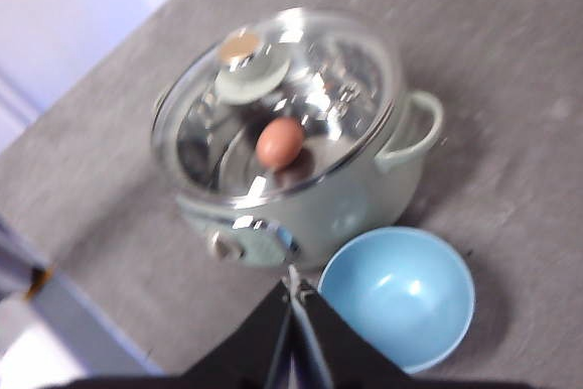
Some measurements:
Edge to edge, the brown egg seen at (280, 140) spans 1.7 in.
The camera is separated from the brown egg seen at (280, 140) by 17.7 in.
